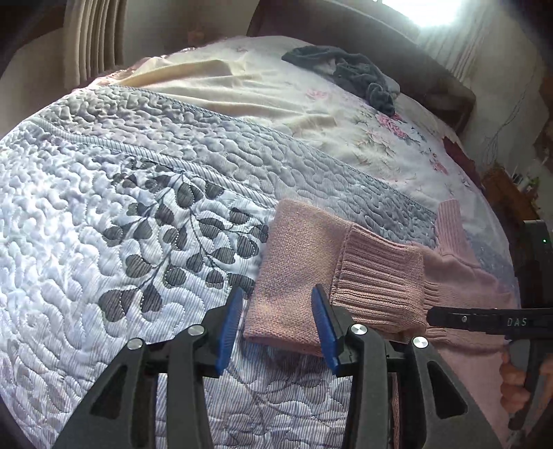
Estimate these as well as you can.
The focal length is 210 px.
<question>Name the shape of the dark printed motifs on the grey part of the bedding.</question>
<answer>Leaf-shaped, on branching stems</answer>
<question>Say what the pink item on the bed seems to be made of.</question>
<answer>Soft knitted fabric</answer>
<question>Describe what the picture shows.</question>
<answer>A partly folded pink knitted garment lies on a bed with a grey leaf-patterned quilted cover, with black gripper fingers with blue tips in front of it and a hand holding a black device at the right.</answer>
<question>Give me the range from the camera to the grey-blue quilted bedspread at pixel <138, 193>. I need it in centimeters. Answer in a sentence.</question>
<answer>That's 18 centimeters.</answer>
